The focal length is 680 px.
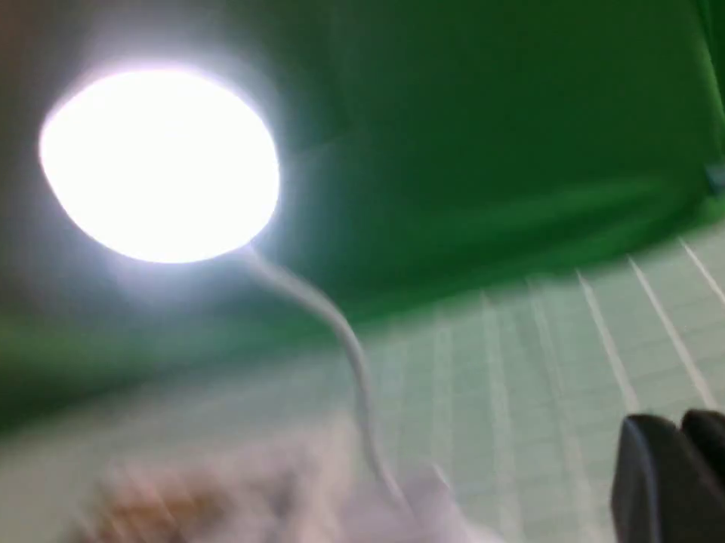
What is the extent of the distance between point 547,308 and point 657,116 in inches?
7.35

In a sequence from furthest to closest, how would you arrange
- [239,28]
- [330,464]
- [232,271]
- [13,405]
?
[13,405] > [232,271] > [239,28] > [330,464]

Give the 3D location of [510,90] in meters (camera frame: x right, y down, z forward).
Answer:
(0.124, -0.152, 0.568)

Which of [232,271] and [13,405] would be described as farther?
[13,405]

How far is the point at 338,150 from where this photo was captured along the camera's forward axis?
2.012 feet

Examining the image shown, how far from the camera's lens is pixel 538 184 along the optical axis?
1.984 feet

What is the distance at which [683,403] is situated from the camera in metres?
0.443

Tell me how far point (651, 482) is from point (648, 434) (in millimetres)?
11

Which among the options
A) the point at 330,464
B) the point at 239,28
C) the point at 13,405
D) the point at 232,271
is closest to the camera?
the point at 330,464

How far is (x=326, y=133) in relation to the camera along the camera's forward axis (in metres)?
0.607

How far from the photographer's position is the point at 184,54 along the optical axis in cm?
59.2

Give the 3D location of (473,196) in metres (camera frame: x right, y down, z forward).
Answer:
(0.101, -0.069, 0.618)

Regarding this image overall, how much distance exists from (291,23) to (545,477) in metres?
0.401

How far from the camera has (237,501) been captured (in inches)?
20.05

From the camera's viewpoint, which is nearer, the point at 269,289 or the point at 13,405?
the point at 269,289

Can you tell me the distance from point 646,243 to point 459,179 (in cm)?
18.0

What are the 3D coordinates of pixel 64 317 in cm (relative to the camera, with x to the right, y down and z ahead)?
(-30.8, 4.8, 74.4)

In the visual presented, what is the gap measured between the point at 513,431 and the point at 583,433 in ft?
0.171

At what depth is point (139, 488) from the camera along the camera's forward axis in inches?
22.68

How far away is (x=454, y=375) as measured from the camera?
0.576 m

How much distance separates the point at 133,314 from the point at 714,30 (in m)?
0.603

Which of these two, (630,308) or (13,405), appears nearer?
(630,308)

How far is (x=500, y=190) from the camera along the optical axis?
2.010ft
